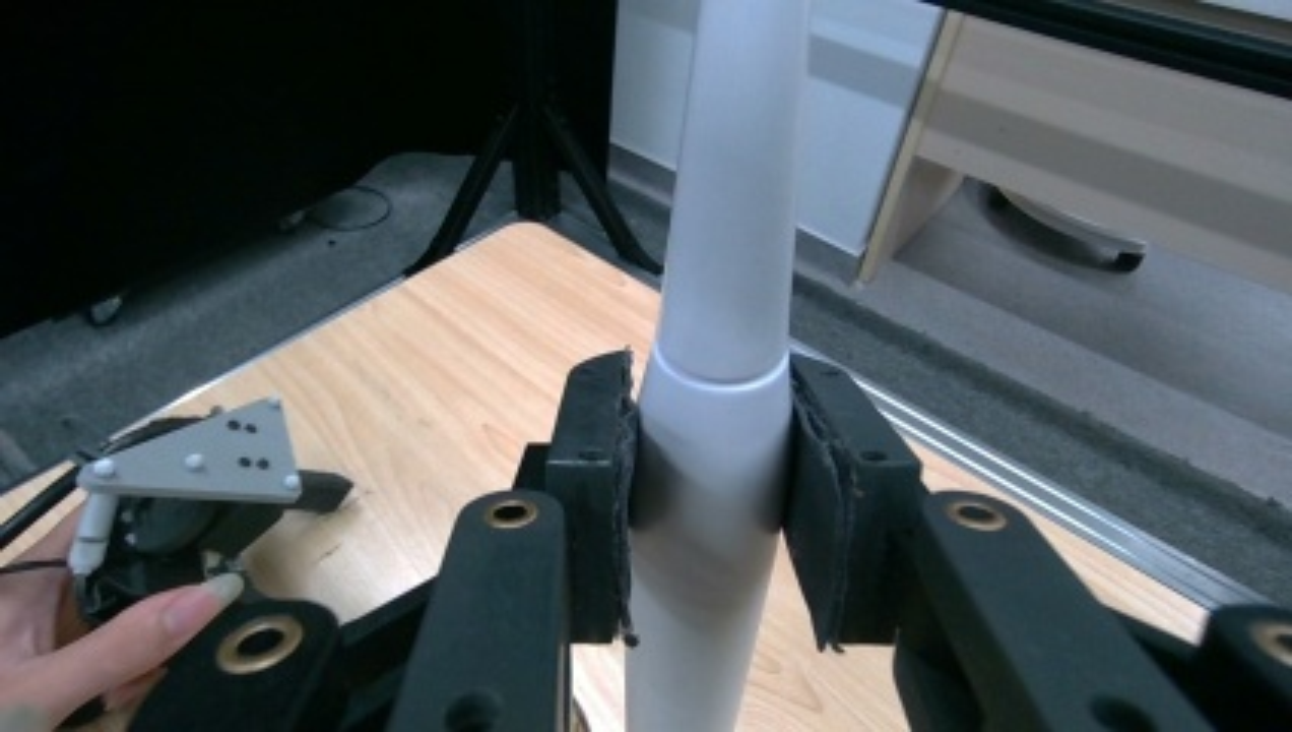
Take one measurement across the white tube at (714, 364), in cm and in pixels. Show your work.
Actual size ≈ 1.8 cm
Edges: (650, 360), (786, 370)
Size in pixels = √((786 - 650)² + (370 - 360)²) = 136 px
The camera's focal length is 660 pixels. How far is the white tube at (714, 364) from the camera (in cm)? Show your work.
Distance from the camera = focal length · actual size / size in pixels = 660 · 1.8 / 136 = 8.7 cm
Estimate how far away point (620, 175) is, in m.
1.769
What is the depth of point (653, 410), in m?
0.088
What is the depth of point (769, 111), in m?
0.070
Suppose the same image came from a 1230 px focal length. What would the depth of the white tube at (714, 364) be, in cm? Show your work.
Distance from the camera = focal length · actual size / size in pixels = 1230 · 1.8 / 136 = 16.3 cm
